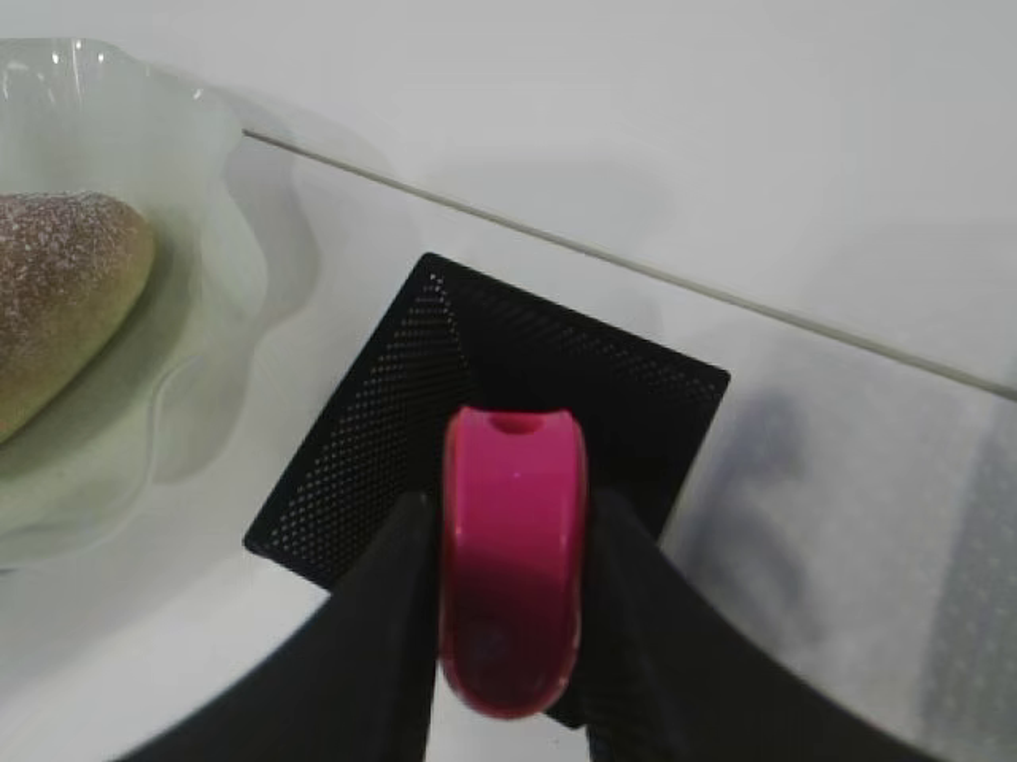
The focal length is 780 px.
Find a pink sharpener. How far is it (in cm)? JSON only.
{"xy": [514, 464], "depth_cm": 10.7}
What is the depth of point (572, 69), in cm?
33.4
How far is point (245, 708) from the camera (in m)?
0.067
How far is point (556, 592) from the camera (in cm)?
10.6
